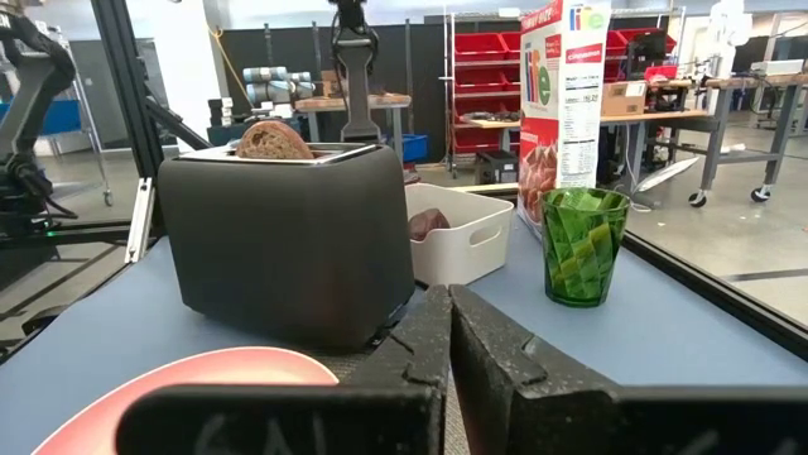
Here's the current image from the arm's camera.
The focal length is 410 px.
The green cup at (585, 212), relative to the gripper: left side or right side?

right

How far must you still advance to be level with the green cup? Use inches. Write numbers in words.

eleven inches

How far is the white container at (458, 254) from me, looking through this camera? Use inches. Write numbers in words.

eighteen inches

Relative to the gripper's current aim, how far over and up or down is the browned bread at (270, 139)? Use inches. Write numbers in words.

left: five inches; up: zero inches

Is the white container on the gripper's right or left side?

right

